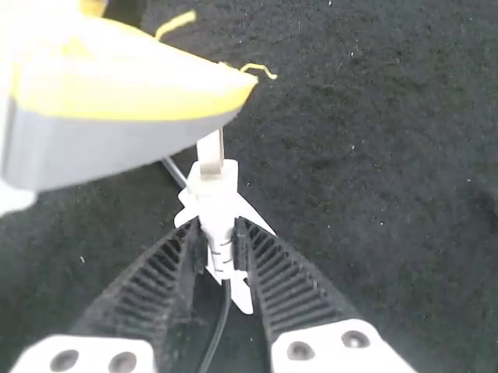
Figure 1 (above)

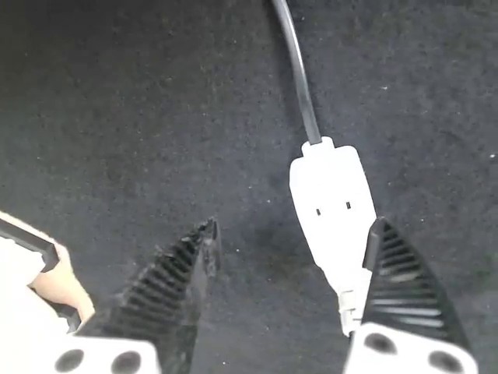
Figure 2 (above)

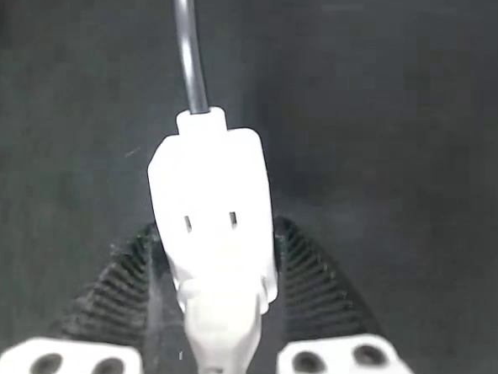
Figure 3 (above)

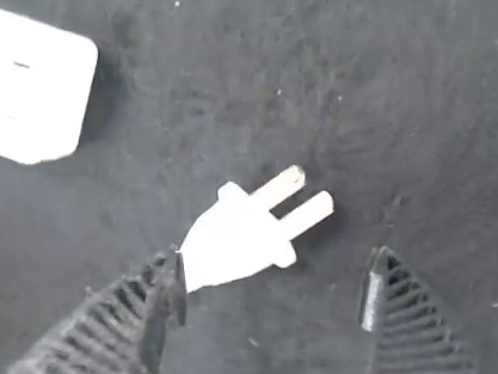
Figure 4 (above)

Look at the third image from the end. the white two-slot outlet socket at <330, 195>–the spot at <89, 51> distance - 109 mm.
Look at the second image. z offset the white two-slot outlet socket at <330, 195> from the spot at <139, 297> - 48 mm.
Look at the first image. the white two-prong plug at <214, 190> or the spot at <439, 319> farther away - The spot at <439, 319>.
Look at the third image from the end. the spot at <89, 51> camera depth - 137 mm.
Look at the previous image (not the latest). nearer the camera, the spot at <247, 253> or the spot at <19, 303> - The spot at <247, 253>.
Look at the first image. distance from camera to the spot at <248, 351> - 152 mm.
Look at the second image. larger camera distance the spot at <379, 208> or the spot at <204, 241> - The spot at <379, 208>.
